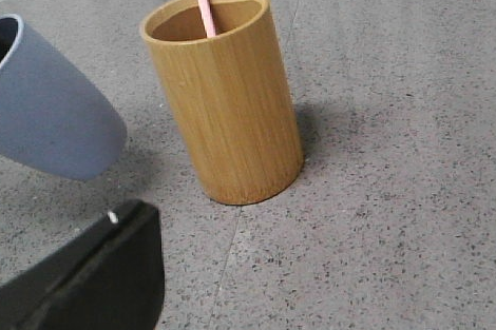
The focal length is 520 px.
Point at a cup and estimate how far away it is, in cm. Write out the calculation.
Position in the image: (224, 81)
Edges: (172, 109), (287, 84)
Span in the image = sqrt((287 - 172)^2 + (109 - 84)^2) = 118 px
Actual span ≈ 7.5 cm
Depth = focal length * actual span / span in the image = 520 * 7.5 / 118 = 33.1 cm
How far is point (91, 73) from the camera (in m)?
0.576
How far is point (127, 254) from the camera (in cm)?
9.9
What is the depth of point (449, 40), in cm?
50.6
